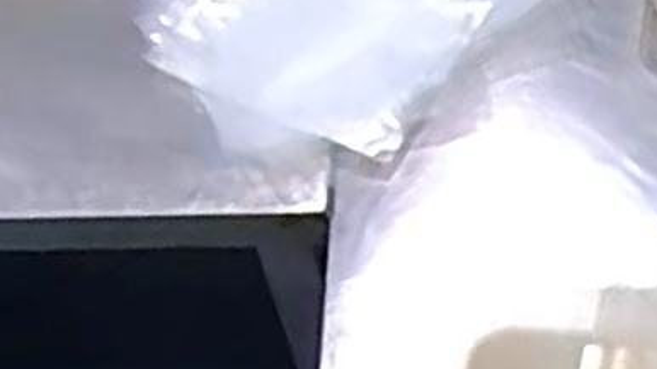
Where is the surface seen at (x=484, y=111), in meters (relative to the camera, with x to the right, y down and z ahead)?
(0.097, -0.046, 0.786)

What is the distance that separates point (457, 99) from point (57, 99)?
0.262 metres

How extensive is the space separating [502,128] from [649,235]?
0.112 metres

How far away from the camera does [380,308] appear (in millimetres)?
751

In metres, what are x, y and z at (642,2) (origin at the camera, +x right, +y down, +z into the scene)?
(0.203, -0.117, 0.803)

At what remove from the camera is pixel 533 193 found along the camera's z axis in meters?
0.765

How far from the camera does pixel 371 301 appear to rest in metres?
0.754

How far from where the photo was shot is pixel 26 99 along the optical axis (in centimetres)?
84.7

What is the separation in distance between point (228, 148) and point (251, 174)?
2.3 centimetres

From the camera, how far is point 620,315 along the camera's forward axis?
49.6 centimetres

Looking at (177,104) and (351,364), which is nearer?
(351,364)

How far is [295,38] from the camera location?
2.639 ft

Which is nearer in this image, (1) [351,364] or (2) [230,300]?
(1) [351,364]

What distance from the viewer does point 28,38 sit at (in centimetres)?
85.4

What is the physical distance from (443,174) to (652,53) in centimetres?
16.1

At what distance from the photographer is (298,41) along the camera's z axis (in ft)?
2.629

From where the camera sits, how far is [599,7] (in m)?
0.807

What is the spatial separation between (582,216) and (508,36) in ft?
0.426

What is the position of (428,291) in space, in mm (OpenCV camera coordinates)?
(59, 63, 744)

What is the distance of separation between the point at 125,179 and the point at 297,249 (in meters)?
0.115
